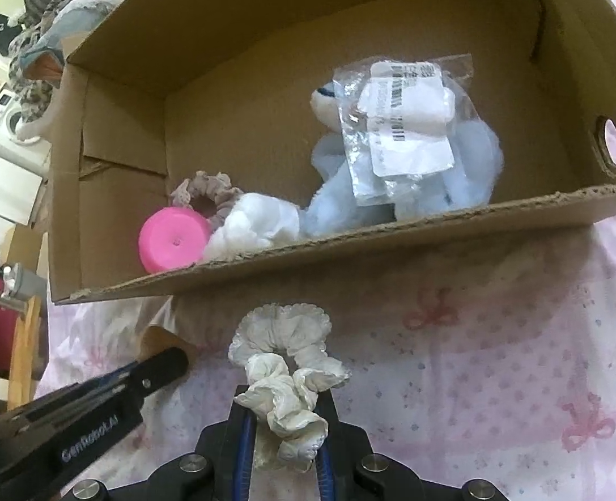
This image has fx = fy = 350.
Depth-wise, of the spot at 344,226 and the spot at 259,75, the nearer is the spot at 344,226.
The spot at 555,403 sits 10.5 centimeters from the camera.
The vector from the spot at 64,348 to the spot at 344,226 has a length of 29.6 centimeters.
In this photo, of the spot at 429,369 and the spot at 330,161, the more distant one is the spot at 330,161.
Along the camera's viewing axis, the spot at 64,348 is 26.9 centimeters out.
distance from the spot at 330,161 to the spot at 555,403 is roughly 15.0 centimeters
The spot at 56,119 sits 17.6 centimeters from the camera.
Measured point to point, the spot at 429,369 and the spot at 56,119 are 26.3 centimeters apart.
